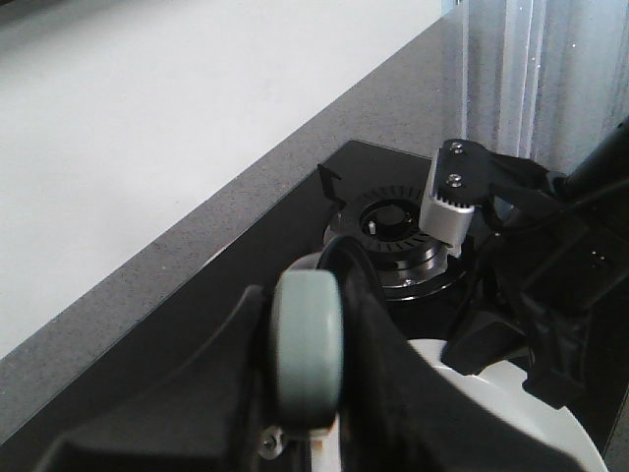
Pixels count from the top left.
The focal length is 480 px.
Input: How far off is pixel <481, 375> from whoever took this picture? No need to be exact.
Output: about 0.35m
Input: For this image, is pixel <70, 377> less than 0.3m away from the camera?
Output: no
